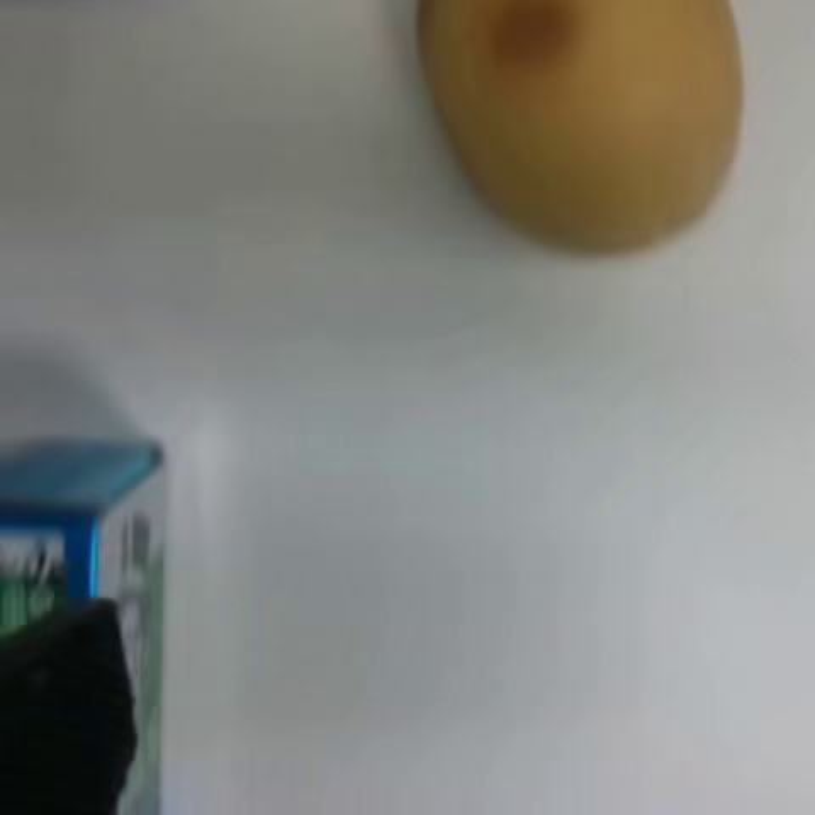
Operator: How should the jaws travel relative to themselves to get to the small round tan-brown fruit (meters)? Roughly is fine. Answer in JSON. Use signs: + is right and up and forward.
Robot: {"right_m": 0.00, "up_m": 0.05, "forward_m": 0.09}
